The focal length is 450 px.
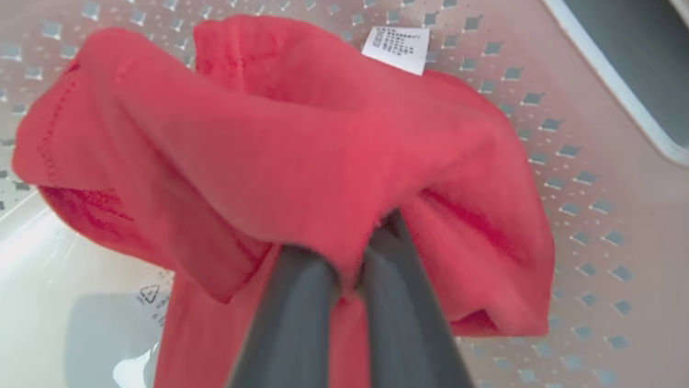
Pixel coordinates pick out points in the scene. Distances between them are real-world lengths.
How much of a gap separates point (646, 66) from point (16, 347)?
0.437 m

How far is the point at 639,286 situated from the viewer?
16.2 cm

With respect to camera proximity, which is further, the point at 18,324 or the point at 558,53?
the point at 18,324

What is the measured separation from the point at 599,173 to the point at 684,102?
25.5cm

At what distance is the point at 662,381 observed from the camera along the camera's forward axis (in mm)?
146

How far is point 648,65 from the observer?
1.085 ft

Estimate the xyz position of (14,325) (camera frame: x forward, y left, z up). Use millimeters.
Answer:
(215, 151, -60)

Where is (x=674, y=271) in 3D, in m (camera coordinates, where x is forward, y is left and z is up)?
(0.150, -0.112, -0.027)

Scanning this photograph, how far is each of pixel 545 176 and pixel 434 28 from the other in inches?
3.03

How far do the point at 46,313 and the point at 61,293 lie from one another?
0.010 m

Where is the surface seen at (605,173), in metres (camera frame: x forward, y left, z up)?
(0.161, -0.096, 0.007)

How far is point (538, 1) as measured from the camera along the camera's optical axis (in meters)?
0.139

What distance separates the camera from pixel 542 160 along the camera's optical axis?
181mm

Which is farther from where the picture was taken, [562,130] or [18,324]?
[18,324]

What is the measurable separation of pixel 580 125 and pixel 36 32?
0.184 metres

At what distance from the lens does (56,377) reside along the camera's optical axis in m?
0.218

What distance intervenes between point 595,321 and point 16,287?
0.829 feet

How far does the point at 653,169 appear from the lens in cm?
14.5

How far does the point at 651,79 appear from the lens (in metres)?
0.332

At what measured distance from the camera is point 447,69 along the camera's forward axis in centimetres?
18.9
